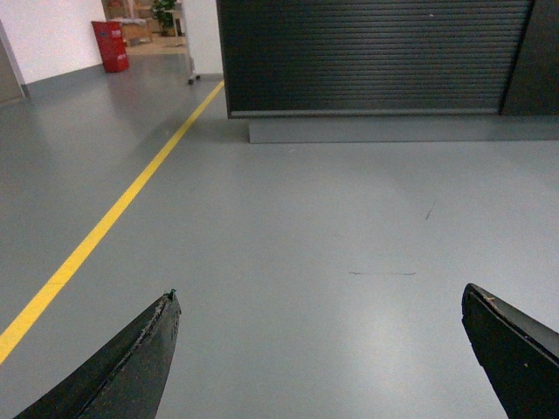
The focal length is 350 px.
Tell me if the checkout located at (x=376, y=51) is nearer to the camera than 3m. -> Yes
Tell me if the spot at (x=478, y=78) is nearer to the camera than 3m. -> Yes
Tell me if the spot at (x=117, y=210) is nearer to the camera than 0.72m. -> No
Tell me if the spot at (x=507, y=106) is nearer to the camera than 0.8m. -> No
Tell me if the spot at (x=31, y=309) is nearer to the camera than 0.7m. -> No
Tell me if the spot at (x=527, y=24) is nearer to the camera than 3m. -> Yes
